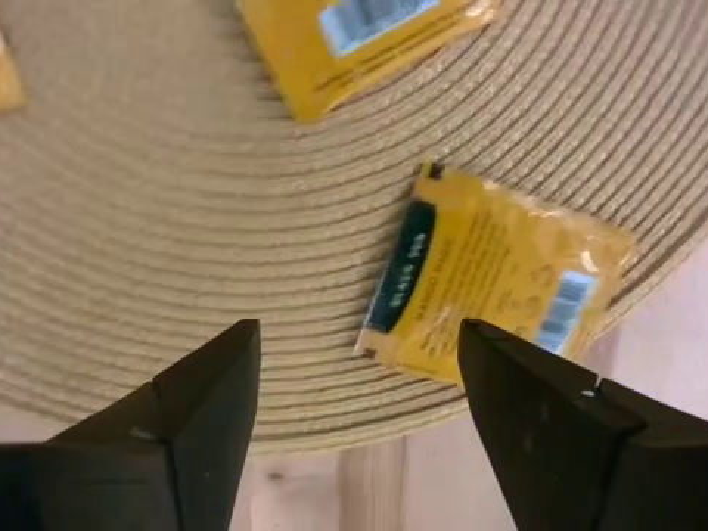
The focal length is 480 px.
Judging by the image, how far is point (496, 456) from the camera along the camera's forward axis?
9.3 cm

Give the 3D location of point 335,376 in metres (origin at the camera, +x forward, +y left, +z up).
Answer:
(0.160, 0.006, -0.037)

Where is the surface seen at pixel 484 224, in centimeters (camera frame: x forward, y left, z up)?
(14.8, -3.9, 1.2)

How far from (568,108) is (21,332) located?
17.9 centimetres

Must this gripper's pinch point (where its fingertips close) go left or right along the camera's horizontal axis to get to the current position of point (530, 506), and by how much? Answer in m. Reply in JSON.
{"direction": "right", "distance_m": 0.026}

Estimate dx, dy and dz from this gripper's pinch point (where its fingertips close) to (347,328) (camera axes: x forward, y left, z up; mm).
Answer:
(46, 6, -2)

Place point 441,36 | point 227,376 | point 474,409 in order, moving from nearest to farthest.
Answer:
point 227,376
point 474,409
point 441,36

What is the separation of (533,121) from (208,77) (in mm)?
95

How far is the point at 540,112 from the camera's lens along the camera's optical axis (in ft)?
0.478

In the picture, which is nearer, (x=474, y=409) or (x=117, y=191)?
(x=474, y=409)

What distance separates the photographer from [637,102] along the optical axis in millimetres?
149

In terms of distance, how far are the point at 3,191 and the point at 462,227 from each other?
0.132 metres

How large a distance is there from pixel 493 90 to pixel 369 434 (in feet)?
0.391

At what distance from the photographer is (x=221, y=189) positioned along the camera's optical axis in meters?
0.136

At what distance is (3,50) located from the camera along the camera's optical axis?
0.115 meters

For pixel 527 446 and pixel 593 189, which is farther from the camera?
pixel 593 189

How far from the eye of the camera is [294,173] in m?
0.138

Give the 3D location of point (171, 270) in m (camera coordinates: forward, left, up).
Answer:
(0.140, 0.055, -0.002)

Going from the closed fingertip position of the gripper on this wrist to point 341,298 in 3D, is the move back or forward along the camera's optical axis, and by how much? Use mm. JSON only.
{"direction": "forward", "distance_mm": 42}

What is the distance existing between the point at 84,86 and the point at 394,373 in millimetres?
127

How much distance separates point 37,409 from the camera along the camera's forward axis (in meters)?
0.146

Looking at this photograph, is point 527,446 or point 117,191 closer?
point 527,446

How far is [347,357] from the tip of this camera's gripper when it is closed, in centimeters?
5.1

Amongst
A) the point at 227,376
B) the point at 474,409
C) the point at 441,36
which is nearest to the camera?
the point at 227,376

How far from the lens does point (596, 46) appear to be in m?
0.142

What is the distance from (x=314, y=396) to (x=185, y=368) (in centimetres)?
9.0

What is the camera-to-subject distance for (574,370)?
83mm
